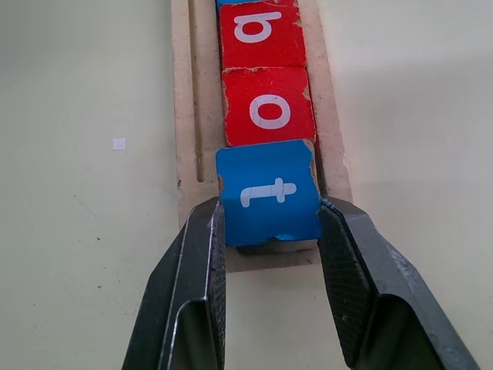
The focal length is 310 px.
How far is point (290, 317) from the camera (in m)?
0.09
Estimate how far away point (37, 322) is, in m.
0.10
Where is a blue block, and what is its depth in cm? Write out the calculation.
Location: (269, 192)
Opposite edges: (221, 198), (316, 188)
Span in the image = √((316 - 221)² + (198 - 188)²) = 96 px
Real span ≈ 2.9 cm
Depth = focal length × real span / span in the image = 310 × 2.9 / 96 = 9.4 cm
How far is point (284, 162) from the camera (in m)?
0.09
